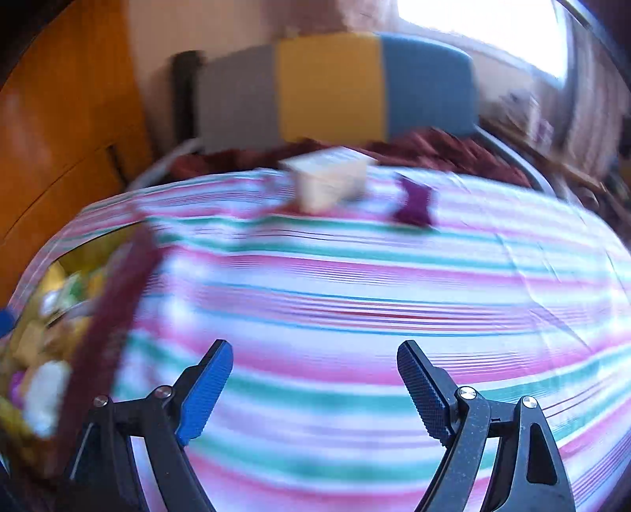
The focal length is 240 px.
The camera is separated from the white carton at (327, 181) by 25.6 centimetres.
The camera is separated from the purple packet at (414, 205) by 23.9 centimetres.
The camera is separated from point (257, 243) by 24.3 centimetres.
